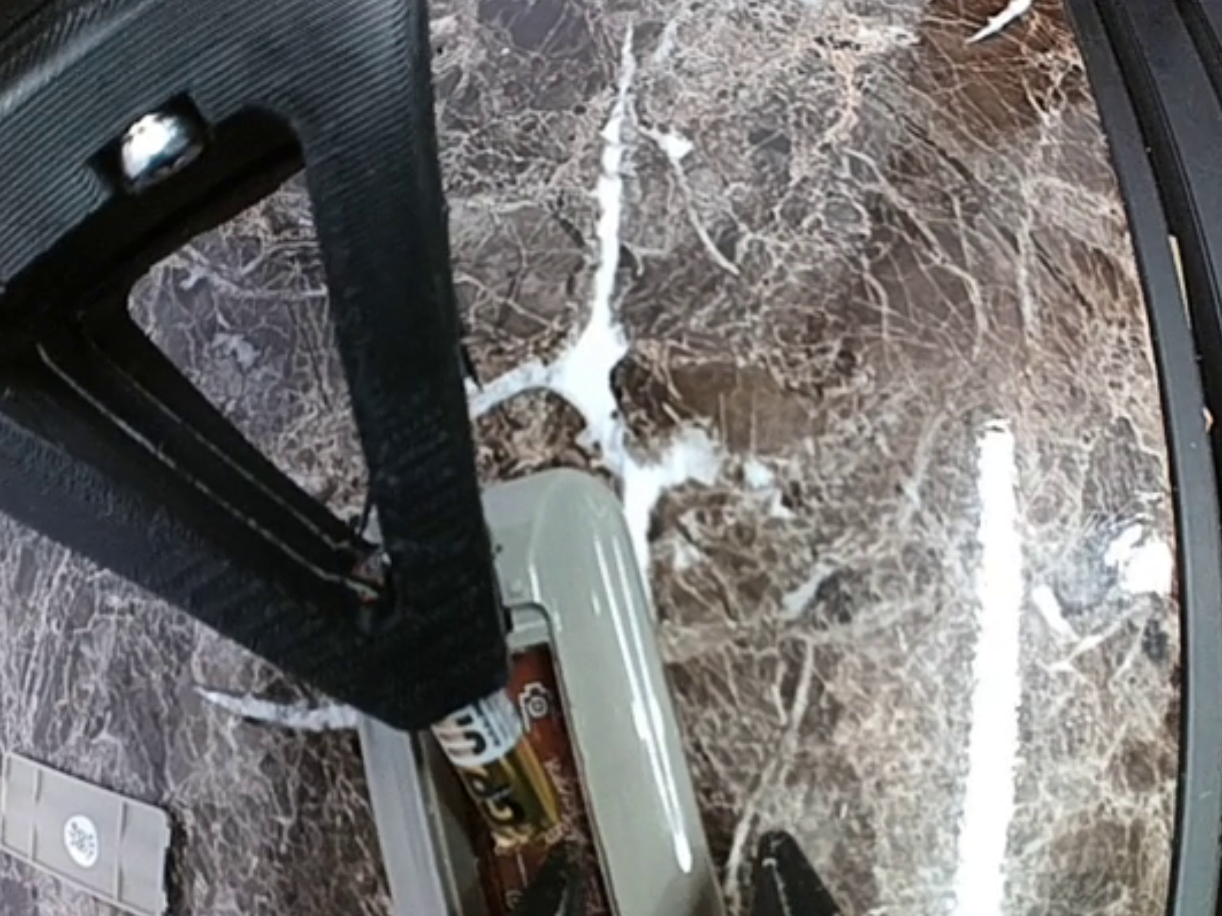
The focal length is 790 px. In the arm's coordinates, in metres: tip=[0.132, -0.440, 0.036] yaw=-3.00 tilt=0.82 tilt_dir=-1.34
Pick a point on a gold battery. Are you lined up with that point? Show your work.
Gold battery: at (482, 737)
Where the gripper would land if lowered vertically: (679, 862)
Error right in the image ≈ -0.022 m
Error up in the image ≈ 0.017 m
Image right, in the arm's axes = (cos(yaw), sin(yaw)) = (cos(-3.00), sin(-3.00)) = (-0.990, -0.141)
Image up, in the arm's axes = (-sin(yaw), cos(yaw)) = (0.141, -0.990)
Move = error right × image right + error up × image up = -0.022 × (-0.990, -0.141) + 0.017 × (0.141, -0.990) = (0.024, -0.014) m
New position = tip + move = (0.132, -0.440) + (0.024, -0.014) = (0.156, -0.454) m
Distance to move = √(0.024² + (-0.014)²) = 0.028 m
Lined up (within 0.02 m)? 0.028 ≥ 0.02, so no
